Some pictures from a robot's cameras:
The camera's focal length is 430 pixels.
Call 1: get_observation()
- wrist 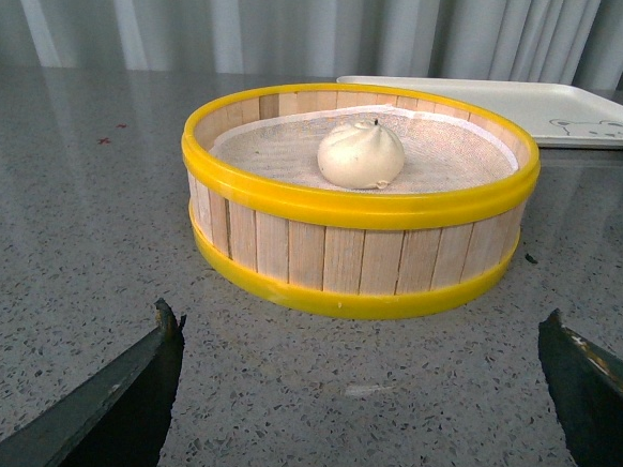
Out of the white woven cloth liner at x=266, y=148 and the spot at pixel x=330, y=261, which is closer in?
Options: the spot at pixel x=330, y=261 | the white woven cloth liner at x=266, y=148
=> the spot at pixel x=330, y=261
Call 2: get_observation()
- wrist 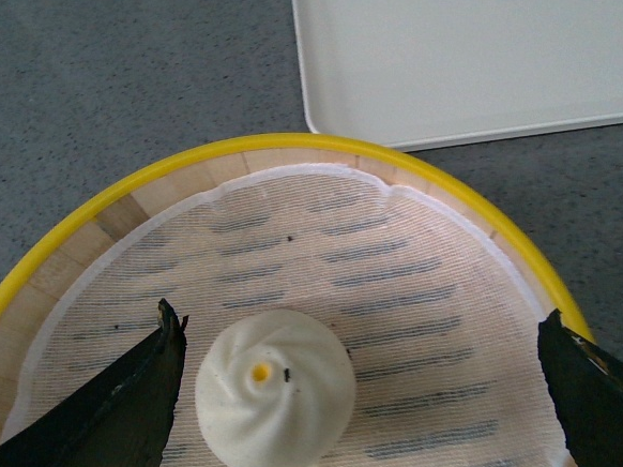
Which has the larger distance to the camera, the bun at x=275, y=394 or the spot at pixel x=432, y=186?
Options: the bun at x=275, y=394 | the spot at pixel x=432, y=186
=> the spot at pixel x=432, y=186
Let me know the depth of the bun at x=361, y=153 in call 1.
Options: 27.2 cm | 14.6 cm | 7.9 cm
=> 27.2 cm
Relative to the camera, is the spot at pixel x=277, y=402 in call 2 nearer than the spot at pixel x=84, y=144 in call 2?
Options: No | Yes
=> Yes
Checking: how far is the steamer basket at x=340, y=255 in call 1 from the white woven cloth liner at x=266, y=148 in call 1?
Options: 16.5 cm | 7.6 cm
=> 16.5 cm
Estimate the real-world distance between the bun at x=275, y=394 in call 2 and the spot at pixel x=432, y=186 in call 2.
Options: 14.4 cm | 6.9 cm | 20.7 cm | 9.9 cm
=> 9.9 cm
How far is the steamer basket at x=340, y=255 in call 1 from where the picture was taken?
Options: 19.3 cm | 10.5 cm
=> 19.3 cm
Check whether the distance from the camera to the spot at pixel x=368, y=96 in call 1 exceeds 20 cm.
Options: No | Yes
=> Yes
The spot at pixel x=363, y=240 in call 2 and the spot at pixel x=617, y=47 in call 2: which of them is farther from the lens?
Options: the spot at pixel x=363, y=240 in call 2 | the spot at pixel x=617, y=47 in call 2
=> the spot at pixel x=617, y=47 in call 2
